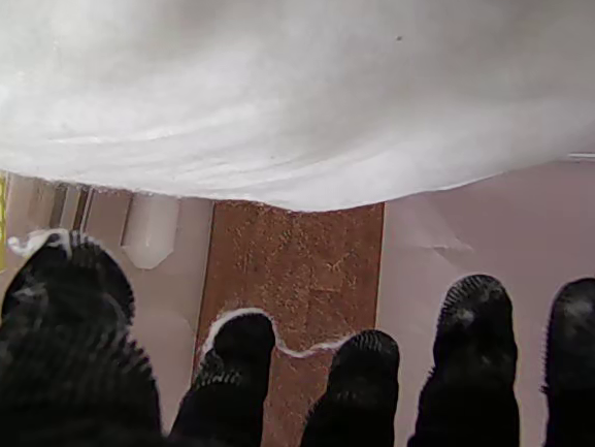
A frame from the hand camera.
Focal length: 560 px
What's the camera depth reading for the point at [145, 250]? Answer in meters. Tell me briefly.
Answer:
Roughly 0.543 m from the viewpoint.
Please tell me the depth of the point at [405, 268] as seen from the camera. Answer in meters. Tell me briefly.
Answer:
Around 0.477 m.
Tell me which of the point at [209, 398] and the point at [268, 279] sits nearer to the lens. Tell me briefly.
Answer:
The point at [209, 398] is nearer the lens.
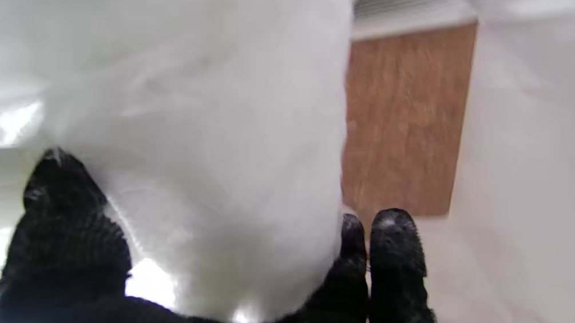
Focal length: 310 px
What's the camera depth reading for the point at [410, 104]? Answer in meters. Tell me briefly.
Answer:
Roughly 0.447 m from the viewpoint.
Please tell me the depth of the point at [367, 152] as seen from the camera. Answer in meters. Tell me briefly.
Answer:
Around 0.471 m.
Tell me which of the point at [548, 124] and the point at [380, 11] sits nearer to the lens. Tell me briefly.
Answer:
The point at [548, 124] is nearer the lens.
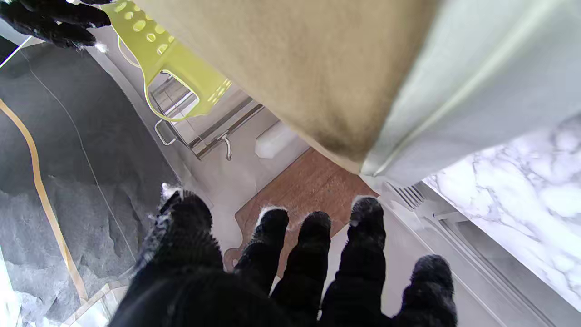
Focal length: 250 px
What's the camera depth reading for the point at [504, 199]? Answer in meters. Tell me briefly.
Answer:
Roughly 0.254 m from the viewpoint.
Please tell me the depth of the point at [204, 130] as seen from the camera. Answer in meters. Tell me briefly.
Answer:
Around 0.595 m.
Tell me which of the point at [38, 134] and the point at [95, 230] sits nearer to the lens. Tell me briefly.
Answer:
The point at [95, 230] is nearer the lens.
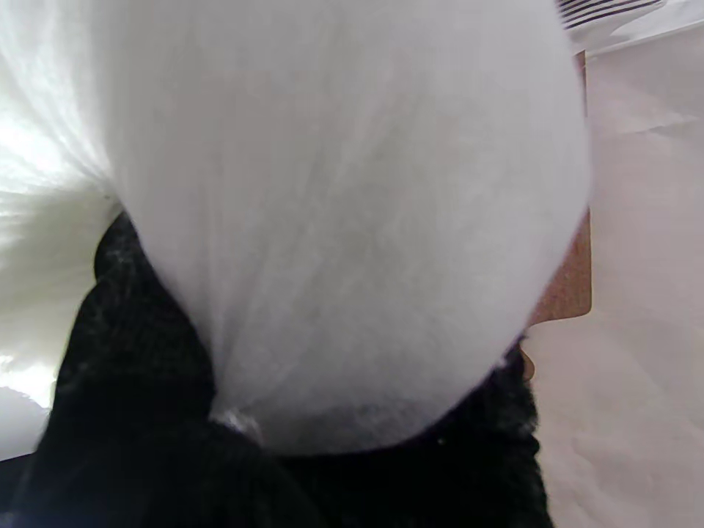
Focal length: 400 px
What's the camera depth reading for the point at [655, 318]? Answer in meters. Tell me briefly.
Answer:
Roughly 0.366 m from the viewpoint.
Please tell me the depth of the point at [623, 119] as seen from the camera. Answer in meters. Tell me briefly.
Answer:
Around 0.387 m.
